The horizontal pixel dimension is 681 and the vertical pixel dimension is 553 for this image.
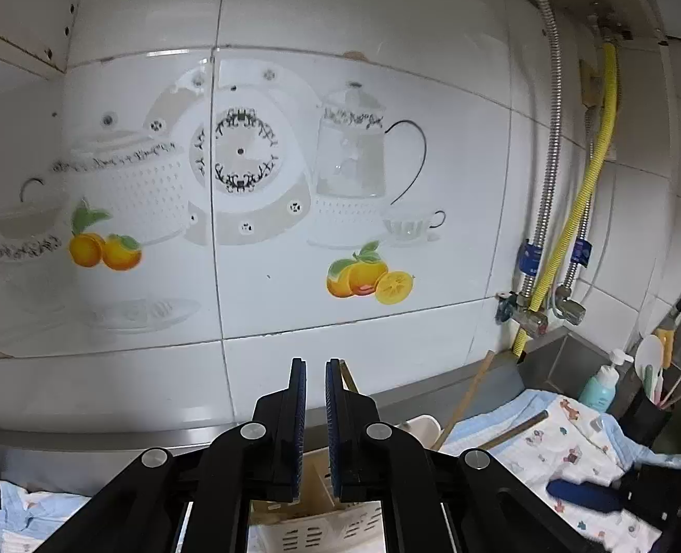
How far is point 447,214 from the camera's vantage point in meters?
0.32

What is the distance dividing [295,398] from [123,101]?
0.23 meters

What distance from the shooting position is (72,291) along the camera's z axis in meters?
0.20

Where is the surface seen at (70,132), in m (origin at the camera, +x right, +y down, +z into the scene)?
(-0.198, -0.112, 0.156)

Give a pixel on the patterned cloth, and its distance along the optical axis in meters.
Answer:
(566, 450), 0.379 meters

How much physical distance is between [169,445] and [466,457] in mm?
311

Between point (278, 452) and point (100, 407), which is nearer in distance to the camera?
point (278, 452)

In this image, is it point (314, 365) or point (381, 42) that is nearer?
point (381, 42)

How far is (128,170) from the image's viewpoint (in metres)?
0.19

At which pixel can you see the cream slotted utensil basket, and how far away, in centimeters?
(312,533), 21.0 centimeters

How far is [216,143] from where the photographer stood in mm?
212

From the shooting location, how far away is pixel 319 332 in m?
0.31

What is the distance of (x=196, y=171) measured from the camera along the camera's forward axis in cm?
21.3

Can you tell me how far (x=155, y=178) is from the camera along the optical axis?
20.2cm

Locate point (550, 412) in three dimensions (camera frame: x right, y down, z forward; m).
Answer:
(0.388, 0.241, 0.452)

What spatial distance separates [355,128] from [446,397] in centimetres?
36.4

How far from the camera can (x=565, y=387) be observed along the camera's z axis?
52.7cm

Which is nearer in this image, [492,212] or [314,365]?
[314,365]

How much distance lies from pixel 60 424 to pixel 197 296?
0.790 feet
